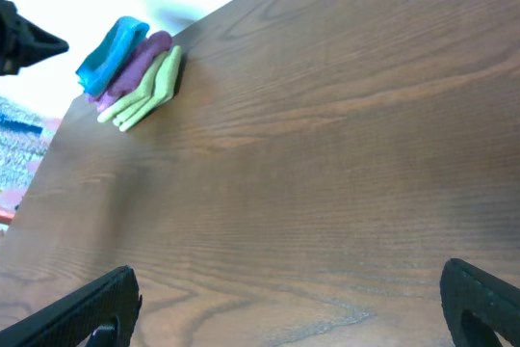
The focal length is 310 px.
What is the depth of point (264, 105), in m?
0.40
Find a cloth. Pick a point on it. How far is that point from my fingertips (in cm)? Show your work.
Where the fingertips would meet: pixel (281, 287), depth ≈ 9.5 cm
Cloth: pixel (106, 59), depth ≈ 54.3 cm
Forward = object depth - fingertip depth = 54.3 - 9.5 = 44.8 cm
Right of the fingertips ≈ -30.8 cm
Down from the fingertips ≈ -23.3 cm
Total distance = √(forward² + right² + down²) = √(44.8² + (-30.8)² + (-23.3)²) = 59.1 cm
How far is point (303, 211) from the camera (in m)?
0.30
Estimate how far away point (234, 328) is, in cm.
28.5
